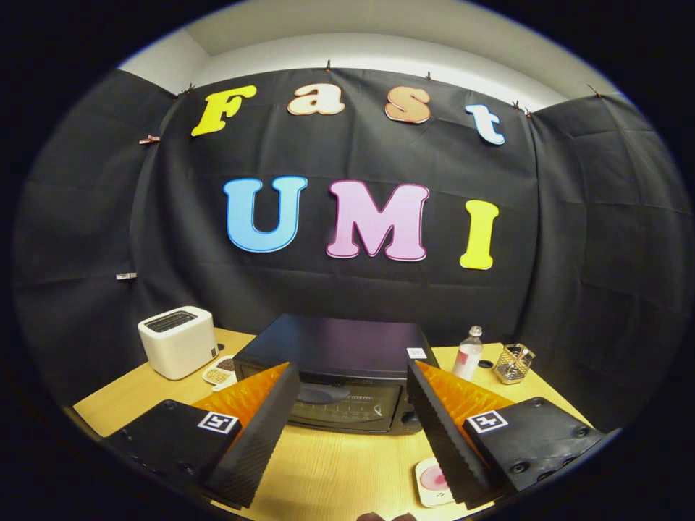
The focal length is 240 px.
Which is the far one, the spot @ [335, 370] or the point at [500, 212]?
point at [500, 212]
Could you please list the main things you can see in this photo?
I can see a toaster, a dark oven-like appliance, a bottle, a small metallic holder, colourful letters, a dark curtain, a wooden table and two gripper fingers.
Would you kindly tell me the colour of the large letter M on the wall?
The large letter M is pink.
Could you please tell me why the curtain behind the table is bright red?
The curtain behind the table is actually black, not bright red.
What's the 3D distance the spot @ [335, 370] to the white toaster @ [178, 339] in centimeters? Round it. Leave out the unit.
41
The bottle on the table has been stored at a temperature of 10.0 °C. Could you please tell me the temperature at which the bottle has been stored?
The bottle has been stored at 10.0 °C.
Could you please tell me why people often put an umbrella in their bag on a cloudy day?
People often carry an umbrella on a cloudy day so that they can stay dry if it rains.
